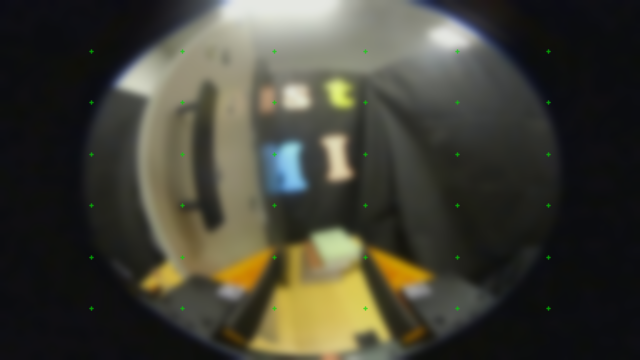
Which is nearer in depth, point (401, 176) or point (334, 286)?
point (334, 286)
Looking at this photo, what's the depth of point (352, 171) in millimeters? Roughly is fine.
919
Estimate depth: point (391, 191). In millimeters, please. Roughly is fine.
878
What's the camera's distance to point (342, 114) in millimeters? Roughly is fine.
899
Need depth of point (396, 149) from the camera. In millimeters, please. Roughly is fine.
806
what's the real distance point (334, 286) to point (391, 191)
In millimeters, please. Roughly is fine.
674
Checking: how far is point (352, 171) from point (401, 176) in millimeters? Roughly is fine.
287
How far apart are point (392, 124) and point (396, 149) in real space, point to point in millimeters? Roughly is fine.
172
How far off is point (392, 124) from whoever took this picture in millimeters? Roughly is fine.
801
